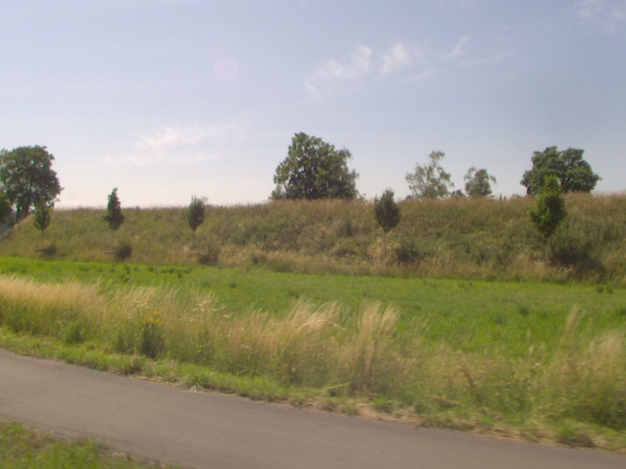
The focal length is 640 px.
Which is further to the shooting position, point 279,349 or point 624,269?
point 624,269

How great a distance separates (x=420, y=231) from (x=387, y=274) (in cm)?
622

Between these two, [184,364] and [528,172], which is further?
[528,172]

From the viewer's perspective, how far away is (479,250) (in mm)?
45309

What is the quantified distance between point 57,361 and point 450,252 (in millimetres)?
39050

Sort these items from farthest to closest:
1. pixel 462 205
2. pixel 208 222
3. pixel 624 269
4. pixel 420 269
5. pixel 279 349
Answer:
1. pixel 208 222
2. pixel 462 205
3. pixel 420 269
4. pixel 624 269
5. pixel 279 349

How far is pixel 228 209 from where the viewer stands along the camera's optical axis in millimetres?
62693

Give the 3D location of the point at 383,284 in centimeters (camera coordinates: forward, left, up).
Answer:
(3864, -418, -288)

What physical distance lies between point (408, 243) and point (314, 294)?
21.1 meters

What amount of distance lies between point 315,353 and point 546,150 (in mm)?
61819

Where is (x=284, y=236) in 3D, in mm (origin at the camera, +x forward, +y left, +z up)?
(55692, 2580, -150)

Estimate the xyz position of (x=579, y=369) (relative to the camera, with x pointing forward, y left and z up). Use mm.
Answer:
(7860, -3197, -1567)

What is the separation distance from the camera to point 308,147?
7020 centimetres

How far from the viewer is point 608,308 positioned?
2714cm

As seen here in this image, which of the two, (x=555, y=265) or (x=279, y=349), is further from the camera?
(x=555, y=265)

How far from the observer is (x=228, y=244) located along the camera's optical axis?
5634cm

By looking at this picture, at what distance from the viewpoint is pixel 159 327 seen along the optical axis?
438 inches

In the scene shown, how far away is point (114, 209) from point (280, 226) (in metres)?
17.4

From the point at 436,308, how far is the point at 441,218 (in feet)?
87.4

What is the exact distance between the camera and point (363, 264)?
46.8 metres

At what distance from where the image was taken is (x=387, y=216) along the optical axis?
1919 inches

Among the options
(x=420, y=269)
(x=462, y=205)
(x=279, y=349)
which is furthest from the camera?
(x=462, y=205)

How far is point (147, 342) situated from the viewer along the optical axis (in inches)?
433
